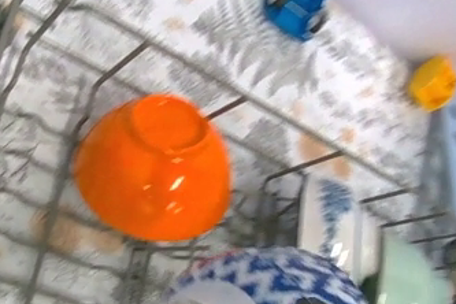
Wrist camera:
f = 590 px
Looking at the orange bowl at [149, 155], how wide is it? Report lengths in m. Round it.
My estimate is 0.10m.
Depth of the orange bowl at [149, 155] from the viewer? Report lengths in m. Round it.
0.38m.
